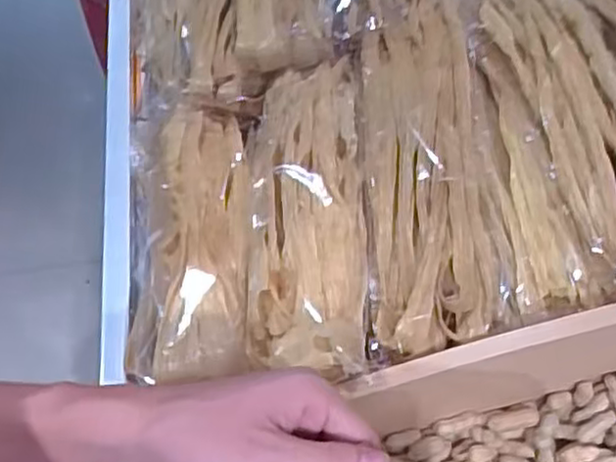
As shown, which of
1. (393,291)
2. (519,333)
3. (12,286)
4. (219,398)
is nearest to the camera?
(219,398)

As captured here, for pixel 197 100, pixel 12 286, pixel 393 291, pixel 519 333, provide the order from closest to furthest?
pixel 519 333 → pixel 393 291 → pixel 197 100 → pixel 12 286

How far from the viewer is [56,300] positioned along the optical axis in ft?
6.235

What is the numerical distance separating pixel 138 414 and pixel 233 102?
1.535 ft

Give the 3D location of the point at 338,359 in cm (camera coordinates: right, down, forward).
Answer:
(2.2, 9.3, 51.8)

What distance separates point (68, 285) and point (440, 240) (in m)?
1.530

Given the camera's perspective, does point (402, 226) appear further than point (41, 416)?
Yes

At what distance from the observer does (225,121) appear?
753 millimetres

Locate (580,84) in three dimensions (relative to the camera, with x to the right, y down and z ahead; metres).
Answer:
(0.233, -0.125, 0.610)

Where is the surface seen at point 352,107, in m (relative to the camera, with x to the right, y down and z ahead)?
(0.041, -0.115, 0.665)

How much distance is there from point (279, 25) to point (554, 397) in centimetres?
43.8

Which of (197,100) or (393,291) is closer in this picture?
(393,291)

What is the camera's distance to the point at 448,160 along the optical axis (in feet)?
1.943

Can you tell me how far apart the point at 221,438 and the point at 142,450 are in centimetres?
4.6

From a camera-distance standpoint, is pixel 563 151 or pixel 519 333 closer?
pixel 519 333

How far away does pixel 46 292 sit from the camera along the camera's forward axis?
1.892 m

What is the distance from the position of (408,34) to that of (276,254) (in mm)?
269

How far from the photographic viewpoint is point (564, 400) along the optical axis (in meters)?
0.575

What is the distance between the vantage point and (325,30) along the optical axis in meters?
0.717

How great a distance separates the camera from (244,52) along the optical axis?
29.50 inches

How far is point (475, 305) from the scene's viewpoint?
52.7 cm

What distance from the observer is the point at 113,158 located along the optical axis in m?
0.788

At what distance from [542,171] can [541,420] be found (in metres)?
0.201
